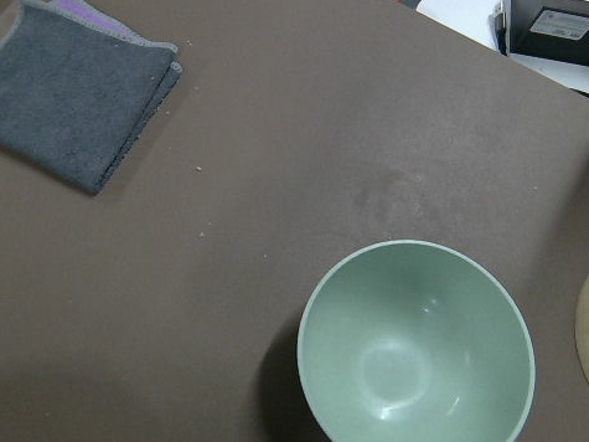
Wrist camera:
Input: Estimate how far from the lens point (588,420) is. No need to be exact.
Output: About 0.37 meters
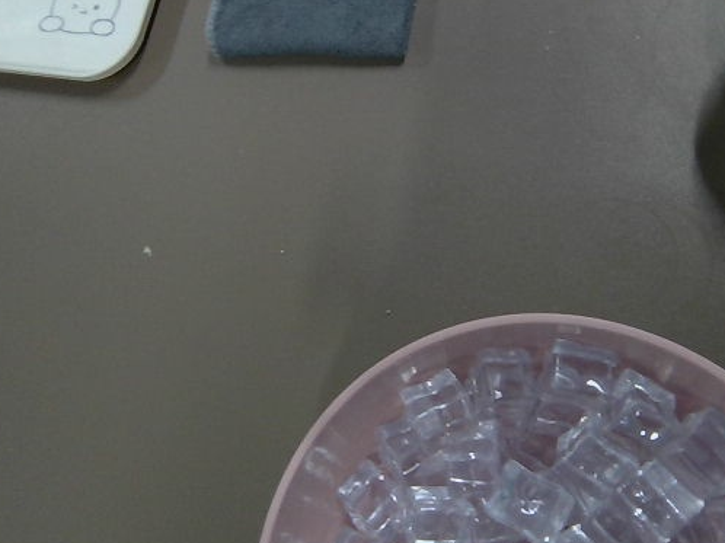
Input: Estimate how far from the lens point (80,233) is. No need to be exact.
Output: About 0.41 meters
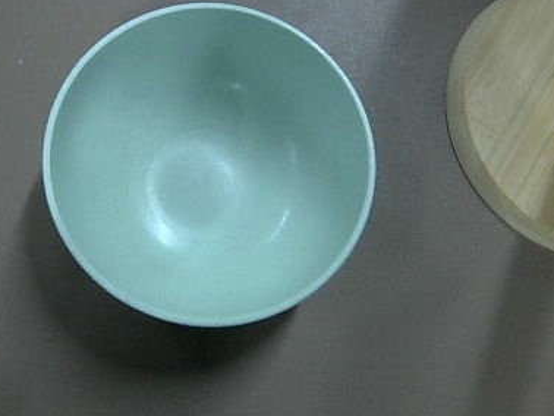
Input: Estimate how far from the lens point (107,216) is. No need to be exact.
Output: About 0.29 meters
